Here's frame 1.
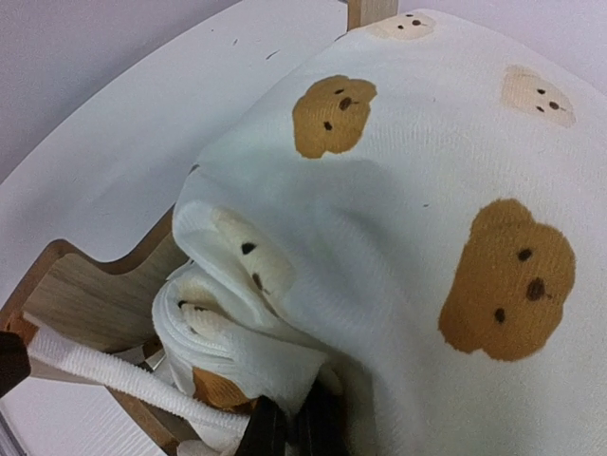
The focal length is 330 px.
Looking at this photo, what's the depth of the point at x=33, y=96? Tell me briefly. Maybe 0.303 m.
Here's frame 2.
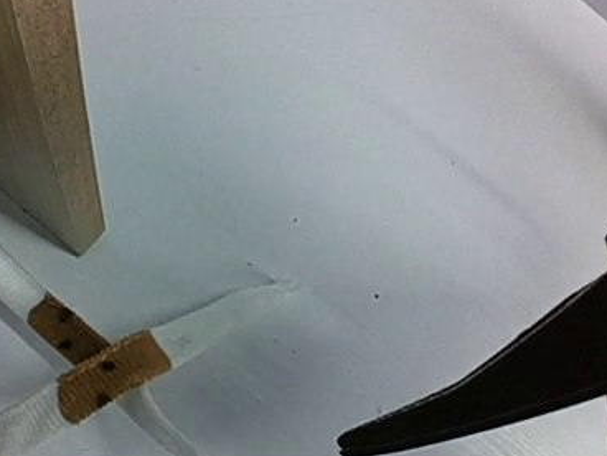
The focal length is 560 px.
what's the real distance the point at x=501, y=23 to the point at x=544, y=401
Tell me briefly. Approximately 0.291 m.
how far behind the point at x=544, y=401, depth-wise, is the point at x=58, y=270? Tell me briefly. The gap is 0.077 m.
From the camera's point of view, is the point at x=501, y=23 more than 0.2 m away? yes
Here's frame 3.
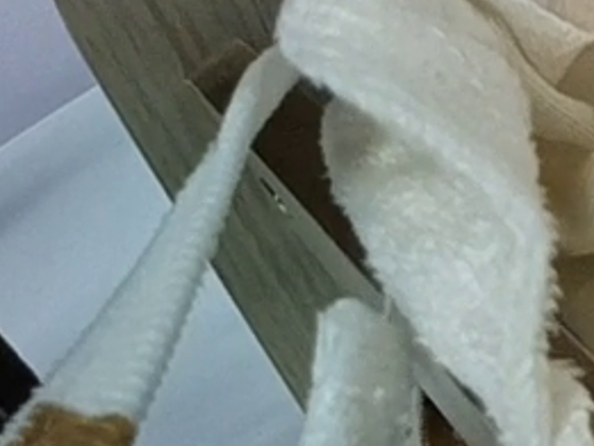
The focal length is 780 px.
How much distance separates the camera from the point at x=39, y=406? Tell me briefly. Approximately 0.061 m.
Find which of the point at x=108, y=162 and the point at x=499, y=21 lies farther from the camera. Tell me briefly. I think the point at x=108, y=162.
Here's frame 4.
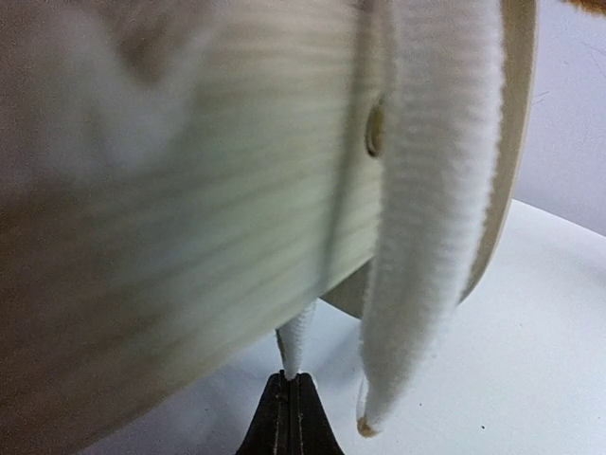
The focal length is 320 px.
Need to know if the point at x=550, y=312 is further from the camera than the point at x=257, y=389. yes
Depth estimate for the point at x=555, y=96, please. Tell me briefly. I'd say 0.294 m.
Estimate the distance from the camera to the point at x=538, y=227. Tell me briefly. Around 0.277 m.
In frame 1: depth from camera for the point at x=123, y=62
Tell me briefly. 0.386 m.
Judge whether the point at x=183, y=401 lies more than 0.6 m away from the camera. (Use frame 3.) no
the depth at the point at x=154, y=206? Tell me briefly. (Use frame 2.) The point at x=154, y=206 sits about 0.202 m away.
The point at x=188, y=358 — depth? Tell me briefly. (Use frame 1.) 0.095 m or so.
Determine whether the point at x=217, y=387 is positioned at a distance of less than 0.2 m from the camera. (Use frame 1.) yes
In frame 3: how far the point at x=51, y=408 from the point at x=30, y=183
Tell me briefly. That's roughly 0.415 m.
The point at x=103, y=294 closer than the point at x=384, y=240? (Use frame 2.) yes
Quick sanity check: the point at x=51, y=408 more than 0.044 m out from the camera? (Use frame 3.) yes
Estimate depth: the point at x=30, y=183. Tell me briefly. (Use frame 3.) Around 0.450 m.
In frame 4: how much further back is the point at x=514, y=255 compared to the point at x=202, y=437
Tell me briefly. Just about 0.126 m.
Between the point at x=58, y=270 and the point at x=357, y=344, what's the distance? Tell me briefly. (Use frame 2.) 0.110 m
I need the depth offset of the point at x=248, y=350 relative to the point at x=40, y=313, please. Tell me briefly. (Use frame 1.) About -0.030 m.
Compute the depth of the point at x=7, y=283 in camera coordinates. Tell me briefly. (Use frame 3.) The depth is 0.370 m.
